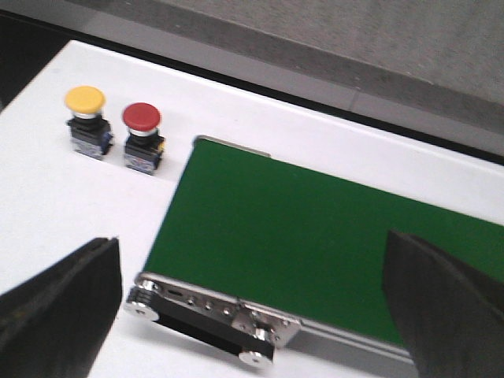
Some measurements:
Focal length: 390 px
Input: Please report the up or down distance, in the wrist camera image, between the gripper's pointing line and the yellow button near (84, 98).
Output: up: 4 millimeters
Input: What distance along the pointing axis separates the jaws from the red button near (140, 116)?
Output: roughly 294 millimeters
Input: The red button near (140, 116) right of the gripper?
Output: no
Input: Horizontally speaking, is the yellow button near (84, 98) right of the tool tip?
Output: no
